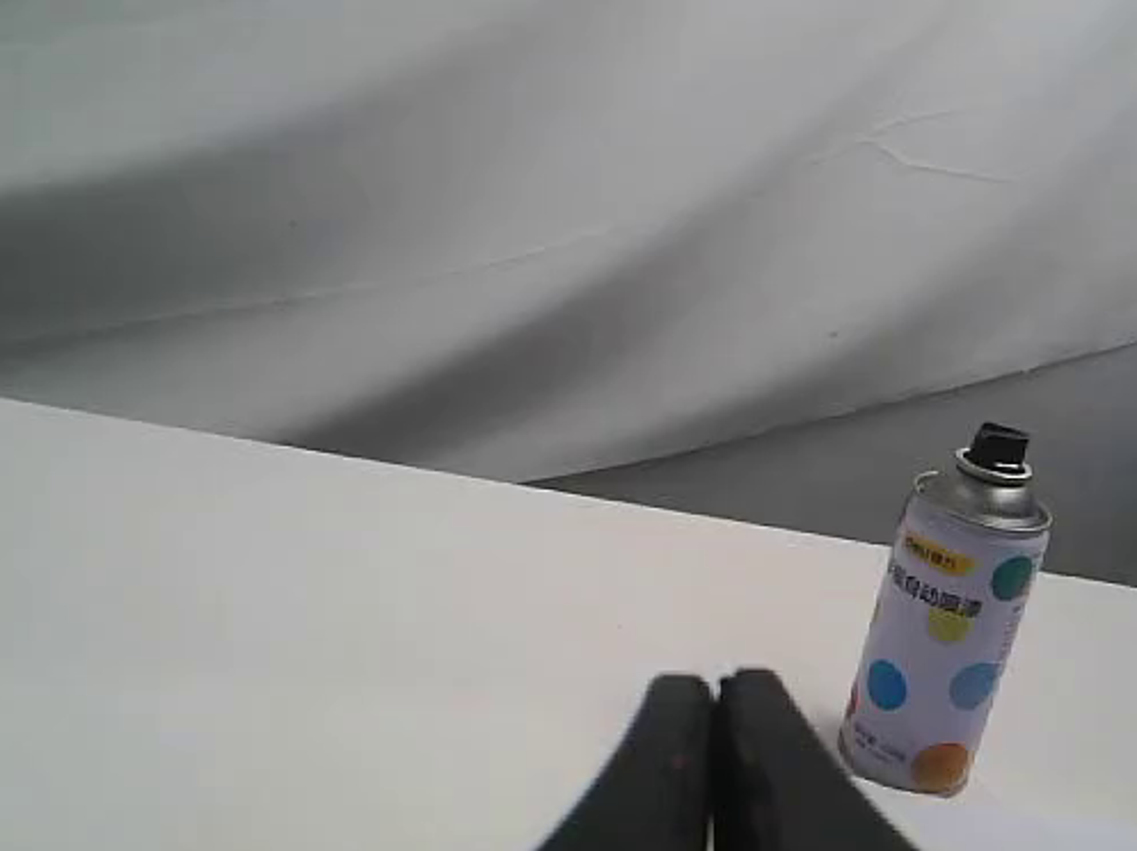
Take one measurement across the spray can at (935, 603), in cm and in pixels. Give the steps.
Physical span ≈ 5.8 cm
Edges: (882, 585), (1016, 631)
Span in pixels = √((1016 - 882)² + (631 - 585)²) = 142 px
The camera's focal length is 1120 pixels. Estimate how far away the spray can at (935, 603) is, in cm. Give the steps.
Distance = focal length · physical span / span in pixels = 1120 · 5.8 / 142 = 45.7 cm
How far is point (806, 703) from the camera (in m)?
0.547
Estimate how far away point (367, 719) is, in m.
0.474
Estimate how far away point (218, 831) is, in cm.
40.1
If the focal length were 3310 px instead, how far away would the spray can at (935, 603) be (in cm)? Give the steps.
Distance = focal length · physical span / span in pixels = 3310 · 5.8 / 142 = 135.2 cm
